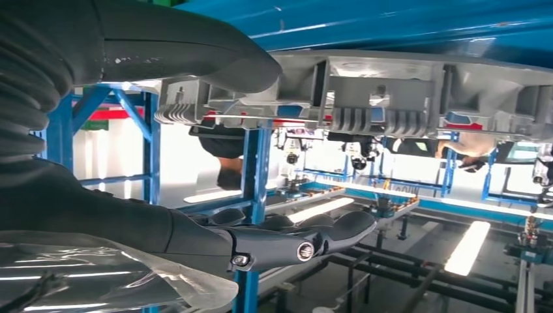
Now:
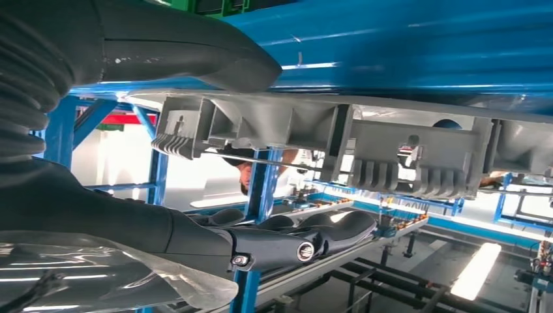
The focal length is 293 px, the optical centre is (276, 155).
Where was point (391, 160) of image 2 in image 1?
[365, 106]
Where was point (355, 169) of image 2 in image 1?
[335, 116]
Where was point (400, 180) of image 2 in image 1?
[373, 123]
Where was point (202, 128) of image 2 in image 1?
[202, 93]
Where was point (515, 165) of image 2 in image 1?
[467, 108]
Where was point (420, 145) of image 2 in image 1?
[388, 94]
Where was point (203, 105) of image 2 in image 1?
hidden
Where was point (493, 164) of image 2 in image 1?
[449, 106]
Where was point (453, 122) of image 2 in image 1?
[413, 74]
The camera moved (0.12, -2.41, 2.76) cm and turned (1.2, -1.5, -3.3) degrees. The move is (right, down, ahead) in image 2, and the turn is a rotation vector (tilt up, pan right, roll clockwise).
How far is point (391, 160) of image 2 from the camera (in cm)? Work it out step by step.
Match in image 1: (365, 106)
Lens distortion: small
Corrected for the turn = (365, 106) rotated by (-1.2, 1.5, 3.3) degrees = (376, 117)
Parallax in y = 117 - 160 = -43 px
Pixels from centre = 117 - 155 = -38 px
Depth = (focal length × move down - pixels from centre × move ahead) / parallax = (293 × (-2.41) - (-38) × 2.76) / (-43) = (-706.13 - (-104.88)) / (-43) = -601.25 / (-43) = 14.0 cm
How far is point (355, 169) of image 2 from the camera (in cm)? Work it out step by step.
Match in image 1: (335, 116)
Lens distortion: small
Corrected for the turn = (335, 116) rotated by (-1.2, 1.5, 3.3) degrees = (345, 126)
Parallax in y = 126 - 169 = -43 px
Pixels from centre = 126 - 155 = -29 px
Depth = (focal length × move down - pixels from centre × move ahead) / parallax = (293 × (-2.41) - (-29) × 2.76) / (-43) = (-706.13 - (-80.04)) / (-43) = -626.09 / (-43) = 14.6 cm
